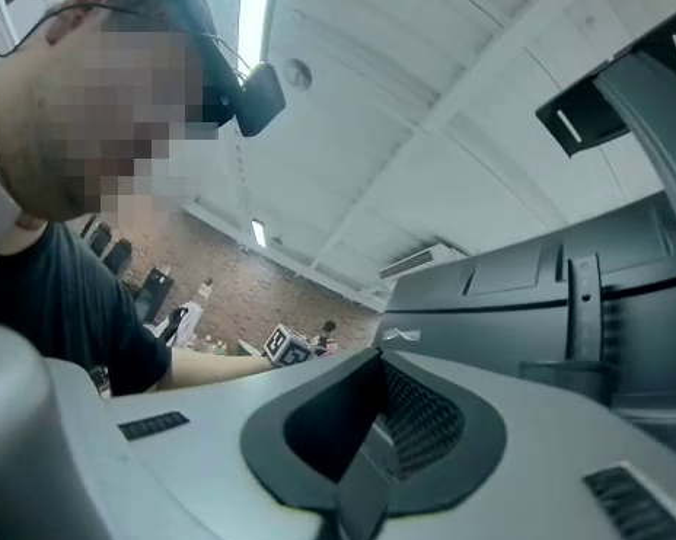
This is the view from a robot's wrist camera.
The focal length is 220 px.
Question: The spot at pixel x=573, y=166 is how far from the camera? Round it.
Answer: About 84 cm from the camera.

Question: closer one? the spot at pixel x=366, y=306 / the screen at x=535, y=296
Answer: The screen at x=535, y=296 is closer.

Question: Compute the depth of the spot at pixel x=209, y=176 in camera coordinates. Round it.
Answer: About 321 cm from the camera.

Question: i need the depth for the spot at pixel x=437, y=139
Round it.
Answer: 126 cm from the camera.

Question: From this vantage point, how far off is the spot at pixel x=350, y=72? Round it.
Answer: Around 110 cm.

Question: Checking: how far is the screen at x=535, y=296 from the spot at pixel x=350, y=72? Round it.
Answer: Around 160 cm.

